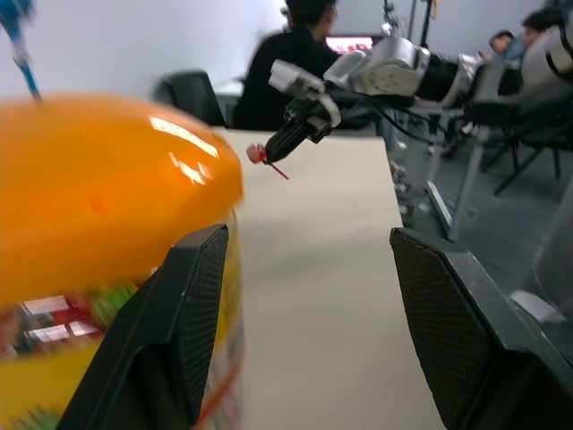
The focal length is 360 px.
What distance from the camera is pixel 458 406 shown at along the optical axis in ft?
0.217

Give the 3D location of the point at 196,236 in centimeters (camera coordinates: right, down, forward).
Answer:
(-2.4, 0.5, 9.4)

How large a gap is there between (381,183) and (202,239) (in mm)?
574

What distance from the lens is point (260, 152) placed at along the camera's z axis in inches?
17.25

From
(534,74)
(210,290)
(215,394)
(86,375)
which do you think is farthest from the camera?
(534,74)

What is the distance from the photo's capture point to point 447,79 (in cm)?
41.3

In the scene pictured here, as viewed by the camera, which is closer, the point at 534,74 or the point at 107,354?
the point at 107,354

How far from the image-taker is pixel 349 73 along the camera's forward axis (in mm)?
421

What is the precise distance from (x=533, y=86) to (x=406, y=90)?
0.131 metres

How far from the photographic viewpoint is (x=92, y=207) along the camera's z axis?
0.330 feet

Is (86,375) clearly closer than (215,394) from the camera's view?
Yes

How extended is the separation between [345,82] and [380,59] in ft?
0.153

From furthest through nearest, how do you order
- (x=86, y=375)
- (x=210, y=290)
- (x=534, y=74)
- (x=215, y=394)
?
(x=534, y=74)
(x=215, y=394)
(x=210, y=290)
(x=86, y=375)

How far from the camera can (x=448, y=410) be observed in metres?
0.070

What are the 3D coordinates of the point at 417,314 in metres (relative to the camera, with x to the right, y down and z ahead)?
(0.031, 0.024, 0.084)

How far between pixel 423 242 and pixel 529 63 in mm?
410

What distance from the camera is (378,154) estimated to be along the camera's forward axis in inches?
29.77

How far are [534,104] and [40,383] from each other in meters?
0.489

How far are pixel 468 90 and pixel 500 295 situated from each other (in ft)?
1.407

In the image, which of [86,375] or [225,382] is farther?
[225,382]

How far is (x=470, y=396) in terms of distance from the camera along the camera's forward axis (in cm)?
6.3

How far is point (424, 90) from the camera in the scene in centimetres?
41.8

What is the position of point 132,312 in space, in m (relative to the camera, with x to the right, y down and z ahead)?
(-0.028, 0.018, 0.065)
